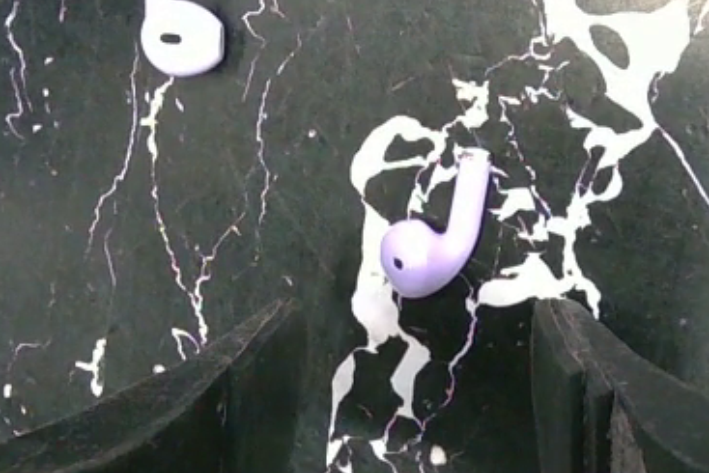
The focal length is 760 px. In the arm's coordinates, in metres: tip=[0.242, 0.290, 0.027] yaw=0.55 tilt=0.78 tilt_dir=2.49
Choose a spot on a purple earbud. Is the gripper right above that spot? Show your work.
Purple earbud: pixel (422, 257)
Going straight down, the gripper lands at: (437, 298)
Offset right in the picture ≈ -0.001 m
Offset up in the picture ≈ 0.009 m
Picture right, in the arm's axes = (cos(yaw), sin(yaw)) = (cos(0.55), sin(0.55)) = (0.853, 0.523)
Picture up, in the arm's axes = (-sin(yaw), cos(yaw)) = (-0.523, 0.853)
Move = offset right × picture right + offset up × picture up = -0.001 × (0.853, 0.523) + 0.009 × (-0.523, 0.853) = (-0.006, 0.007) m
Goal = tip + move = (0.242, 0.290) + (-0.006, 0.007) = (0.236, 0.297) m
Distance to move = √((-0.006)² + 0.007²) = 0.009 m
Lined up (within 0.02 m)? 0.009 < 0.02, so yes
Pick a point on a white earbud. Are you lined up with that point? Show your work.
White earbud: pixel (180, 35)
Going straight down, the gripper lands at: (437, 298)
Offset right in the picture ≈ -0.052 m
Offset up in the picture ≈ 0.053 m
Picture right, in the arm's axes = (cos(yaw), sin(yaw)) = (cos(0.55), sin(0.55)) = (0.853, 0.523)
Picture up, in the arm's axes = (-sin(yaw), cos(yaw)) = (-0.523, 0.853)
Move = offset right × picture right + offset up × picture up = -0.052 × (0.853, 0.523) + 0.053 × (-0.523, 0.853) = (-0.072, 0.018) m
Goal = tip + move = (0.242, 0.290) + (-0.072, 0.018) = (0.170, 0.308) m
Distance to move = √((-0.072)² + 0.018²) = 0.074 m
Lined up (within 0.02 m)? 0.074 ≥ 0.02, so no
